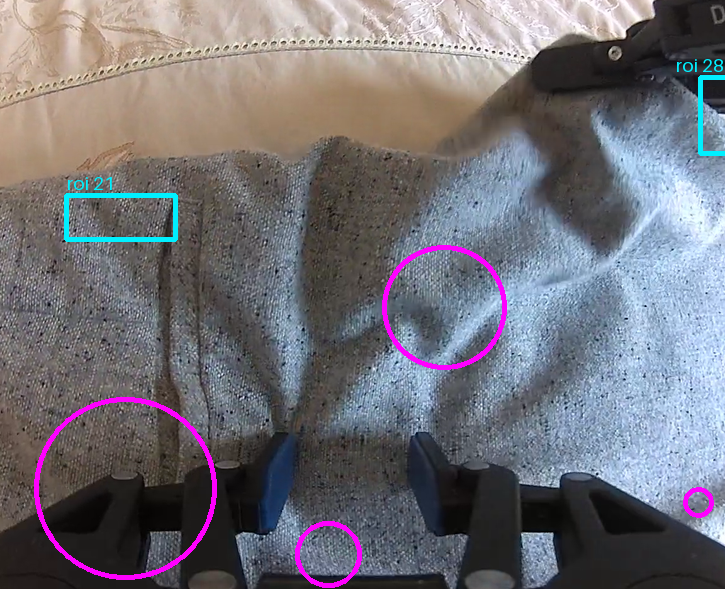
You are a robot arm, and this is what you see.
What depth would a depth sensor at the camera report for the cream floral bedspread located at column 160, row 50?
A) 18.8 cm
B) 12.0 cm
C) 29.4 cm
A
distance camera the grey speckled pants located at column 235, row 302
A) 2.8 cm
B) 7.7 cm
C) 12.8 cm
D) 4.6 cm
C
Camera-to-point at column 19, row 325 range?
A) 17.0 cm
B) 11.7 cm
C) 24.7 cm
B
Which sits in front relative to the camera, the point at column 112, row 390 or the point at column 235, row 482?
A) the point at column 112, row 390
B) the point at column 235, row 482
B
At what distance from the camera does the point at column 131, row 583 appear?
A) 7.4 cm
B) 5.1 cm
B
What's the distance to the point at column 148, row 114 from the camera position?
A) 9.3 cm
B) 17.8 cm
B
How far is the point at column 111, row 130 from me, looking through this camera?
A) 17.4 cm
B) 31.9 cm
A
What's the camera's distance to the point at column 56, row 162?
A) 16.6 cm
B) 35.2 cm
A
